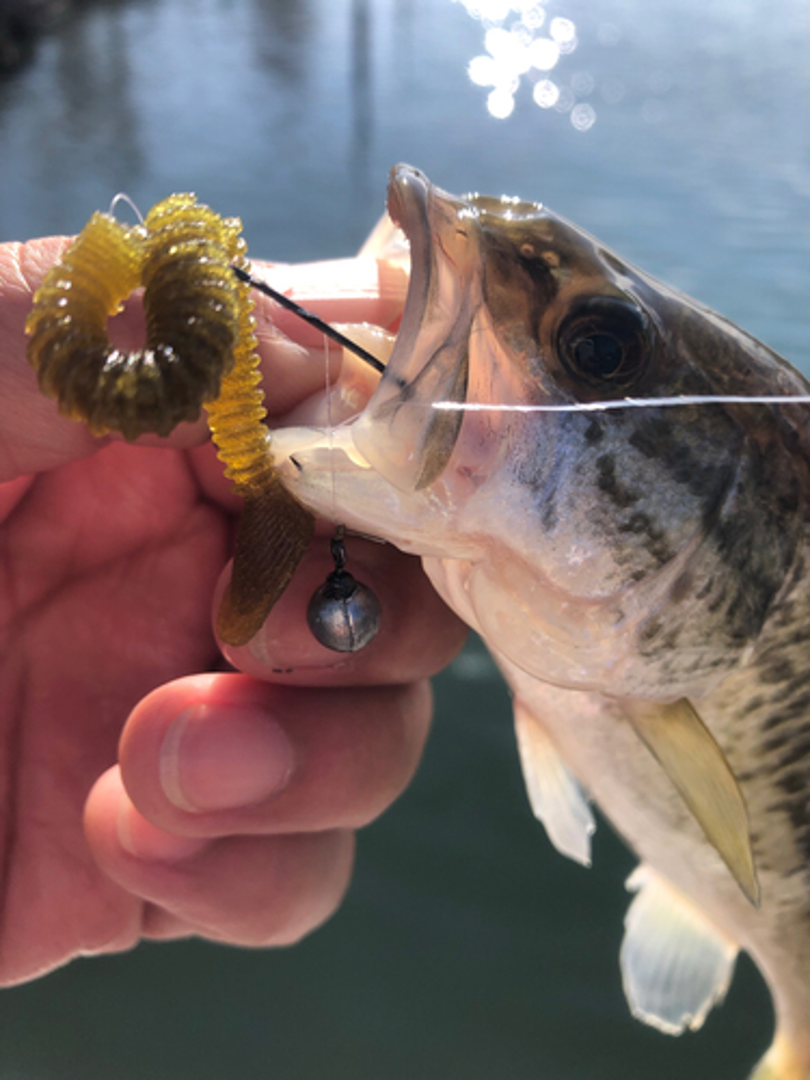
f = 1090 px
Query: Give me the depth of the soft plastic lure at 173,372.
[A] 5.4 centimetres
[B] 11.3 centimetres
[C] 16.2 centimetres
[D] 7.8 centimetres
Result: [B] 11.3 centimetres
